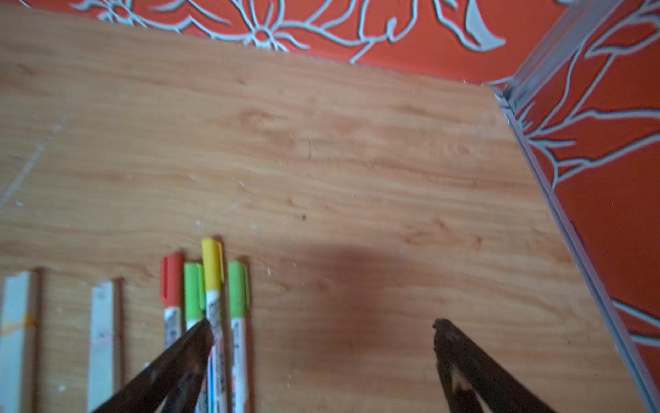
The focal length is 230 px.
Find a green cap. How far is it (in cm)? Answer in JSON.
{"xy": [239, 286], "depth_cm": 18.0}
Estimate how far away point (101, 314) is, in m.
0.163
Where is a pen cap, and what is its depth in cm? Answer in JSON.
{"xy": [211, 253], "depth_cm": 19.0}
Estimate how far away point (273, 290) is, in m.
0.191
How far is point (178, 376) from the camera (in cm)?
7.4
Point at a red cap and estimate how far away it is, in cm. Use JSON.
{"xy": [173, 261], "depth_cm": 18.4}
